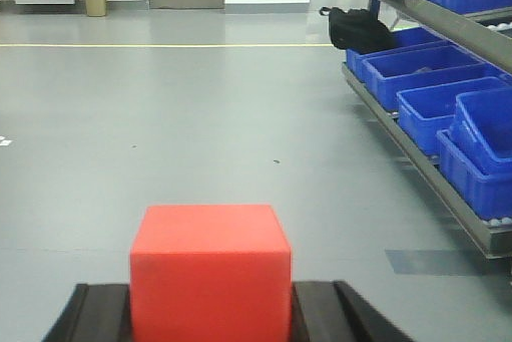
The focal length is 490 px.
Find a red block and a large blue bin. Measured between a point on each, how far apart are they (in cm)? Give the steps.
Red block: pixel (210, 286), depth ≈ 10.7 cm
Large blue bin: pixel (408, 65), depth ≈ 253.3 cm
Gap in the image plane ≈ 118.0 cm
Depth gap = 253.3 − 10.7 = 242.6 cm
Total distance = √(gap in the image plane² + depth gap²) = √(118.0² + 242.6²) = 269.8 cm
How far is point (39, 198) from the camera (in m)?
2.07
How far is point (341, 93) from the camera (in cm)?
313.4
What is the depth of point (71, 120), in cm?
279.8
